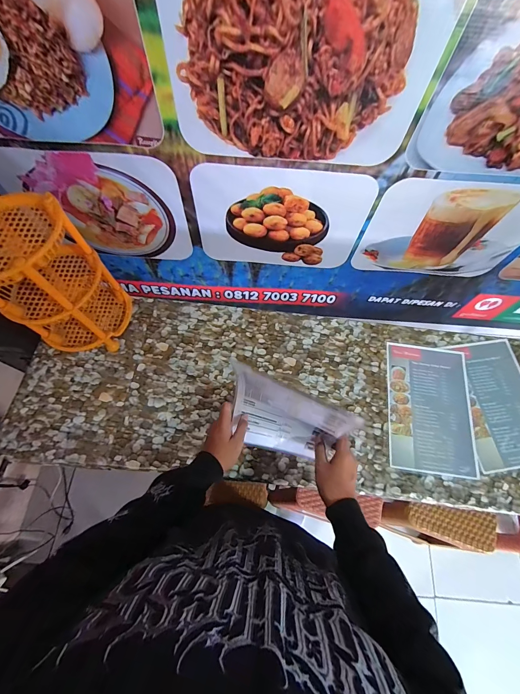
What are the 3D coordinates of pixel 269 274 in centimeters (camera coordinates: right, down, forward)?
(4.1, -31.1, 131.0)

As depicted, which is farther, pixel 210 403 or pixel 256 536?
pixel 210 403

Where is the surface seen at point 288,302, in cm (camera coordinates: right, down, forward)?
(14.1, -22.1, 151.8)

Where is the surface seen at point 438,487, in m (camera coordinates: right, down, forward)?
(0.428, 0.336, 0.728)

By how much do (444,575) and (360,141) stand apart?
2003mm

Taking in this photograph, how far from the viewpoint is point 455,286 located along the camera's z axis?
1.320 meters

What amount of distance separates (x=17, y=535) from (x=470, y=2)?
2.019 m

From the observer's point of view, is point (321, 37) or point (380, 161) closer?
point (321, 37)

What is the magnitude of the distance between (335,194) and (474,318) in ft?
3.496

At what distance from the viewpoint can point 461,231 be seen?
3.402 ft

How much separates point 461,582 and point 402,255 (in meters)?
1.622

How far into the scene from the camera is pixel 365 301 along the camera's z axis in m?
1.472

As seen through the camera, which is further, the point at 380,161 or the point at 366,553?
the point at 380,161

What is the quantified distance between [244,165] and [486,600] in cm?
207.1

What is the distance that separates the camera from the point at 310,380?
80.2cm

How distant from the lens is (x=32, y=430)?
2.377 feet

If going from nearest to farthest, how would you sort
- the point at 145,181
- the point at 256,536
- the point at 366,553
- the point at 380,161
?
the point at 256,536, the point at 366,553, the point at 380,161, the point at 145,181

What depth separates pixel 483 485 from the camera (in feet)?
2.395

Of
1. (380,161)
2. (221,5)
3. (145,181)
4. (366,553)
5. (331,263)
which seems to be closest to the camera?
(366,553)

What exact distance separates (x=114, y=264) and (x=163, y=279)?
20.8cm

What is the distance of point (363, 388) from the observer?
2.622 feet

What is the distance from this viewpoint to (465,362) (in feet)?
2.763

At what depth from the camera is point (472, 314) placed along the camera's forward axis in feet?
4.851
